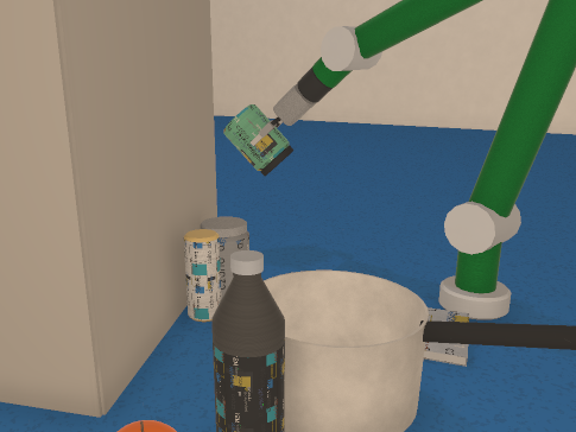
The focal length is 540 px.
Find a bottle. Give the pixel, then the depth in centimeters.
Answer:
[248,369], 48.5 centimeters

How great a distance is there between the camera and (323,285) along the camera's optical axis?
0.72 m

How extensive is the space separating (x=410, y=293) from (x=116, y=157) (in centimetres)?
37.0

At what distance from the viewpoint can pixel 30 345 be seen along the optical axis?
57.0cm

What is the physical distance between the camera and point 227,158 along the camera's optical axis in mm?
2210

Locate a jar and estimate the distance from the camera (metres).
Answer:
[265,147], 1.096 metres

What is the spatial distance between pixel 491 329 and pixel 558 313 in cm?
38.4

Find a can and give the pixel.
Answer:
(202, 273)

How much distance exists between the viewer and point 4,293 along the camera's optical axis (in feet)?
1.83

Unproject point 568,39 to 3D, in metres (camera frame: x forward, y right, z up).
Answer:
(0.712, 0.330, 0.210)

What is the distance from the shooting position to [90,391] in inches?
22.60

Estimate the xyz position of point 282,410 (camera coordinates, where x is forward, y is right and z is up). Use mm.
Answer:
(521, -6, -186)

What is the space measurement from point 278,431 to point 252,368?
0.267 ft

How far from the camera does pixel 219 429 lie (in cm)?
52.1

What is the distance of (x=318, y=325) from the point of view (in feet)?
2.40

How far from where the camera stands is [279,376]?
0.51 metres
